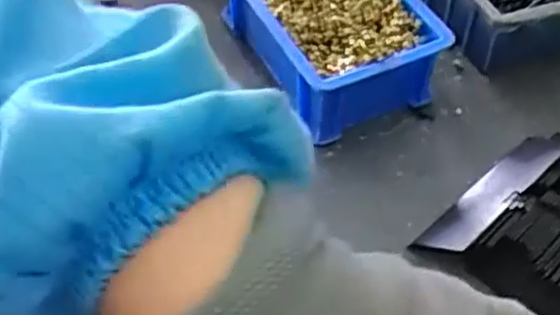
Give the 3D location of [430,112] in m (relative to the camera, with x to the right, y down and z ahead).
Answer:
(0.099, -0.030, 0.460)

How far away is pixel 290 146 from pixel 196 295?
0.06m

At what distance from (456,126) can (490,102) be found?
0.04m

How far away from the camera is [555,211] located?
14.77 inches

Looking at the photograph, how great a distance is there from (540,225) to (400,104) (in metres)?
0.12

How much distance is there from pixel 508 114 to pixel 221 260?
333 mm

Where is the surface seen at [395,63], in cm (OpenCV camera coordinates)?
(6.7, -5.5, 41.0)

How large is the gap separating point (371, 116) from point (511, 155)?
3.53 inches

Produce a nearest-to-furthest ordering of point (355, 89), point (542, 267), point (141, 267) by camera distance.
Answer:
point (141, 267) → point (542, 267) → point (355, 89)

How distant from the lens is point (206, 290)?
0.586ft

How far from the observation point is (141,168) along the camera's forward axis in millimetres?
171

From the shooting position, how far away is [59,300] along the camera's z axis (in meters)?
0.18

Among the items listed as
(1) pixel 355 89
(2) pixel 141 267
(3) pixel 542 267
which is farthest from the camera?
(1) pixel 355 89

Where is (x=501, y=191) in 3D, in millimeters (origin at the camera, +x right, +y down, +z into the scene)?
(127, 20, 400)

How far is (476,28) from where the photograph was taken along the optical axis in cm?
47.5

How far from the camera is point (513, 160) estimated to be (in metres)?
0.43

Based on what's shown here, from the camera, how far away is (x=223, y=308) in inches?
6.92

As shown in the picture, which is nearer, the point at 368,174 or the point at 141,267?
the point at 141,267

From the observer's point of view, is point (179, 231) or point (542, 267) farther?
point (542, 267)

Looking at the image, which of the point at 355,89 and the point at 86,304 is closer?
the point at 86,304

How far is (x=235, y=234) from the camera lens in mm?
183

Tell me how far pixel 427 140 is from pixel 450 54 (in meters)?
0.08

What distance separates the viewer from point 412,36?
1.421 ft
